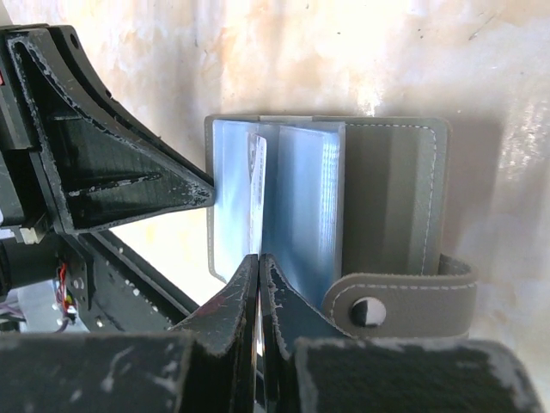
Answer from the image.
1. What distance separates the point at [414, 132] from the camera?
Roughly 0.113 m from the viewpoint.
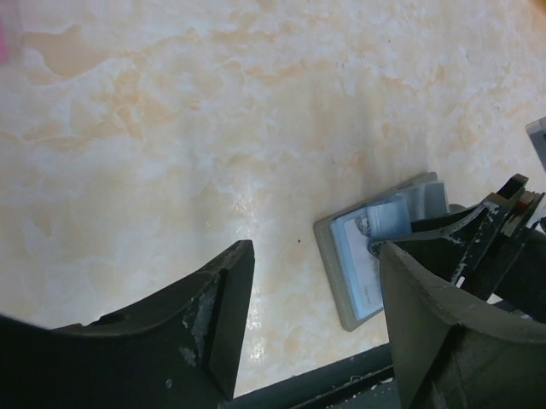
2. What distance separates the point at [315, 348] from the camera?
Roughly 0.312 m from the viewpoint.
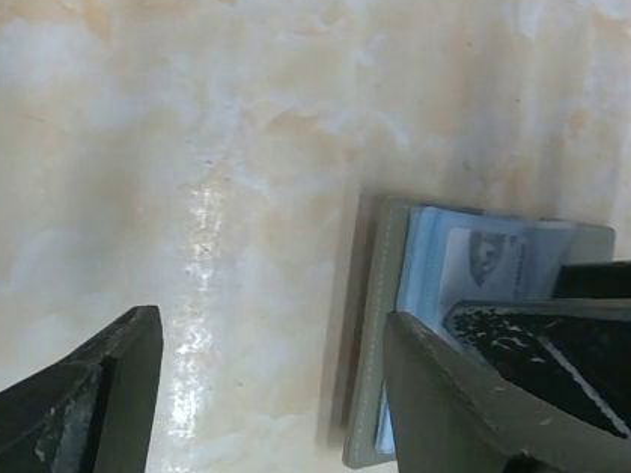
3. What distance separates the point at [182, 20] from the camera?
Roughly 0.207 m from the viewpoint.
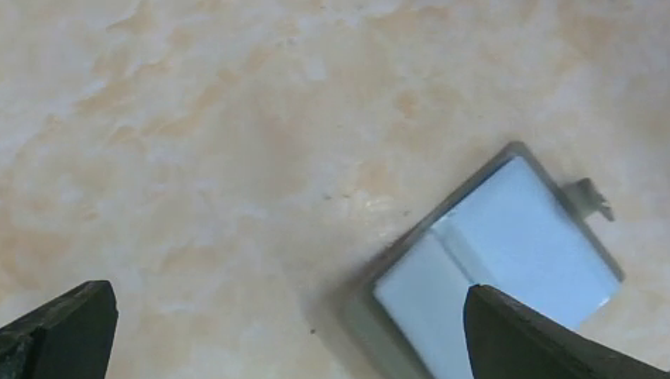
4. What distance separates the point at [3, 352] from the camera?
Roughly 0.091 m from the viewpoint.
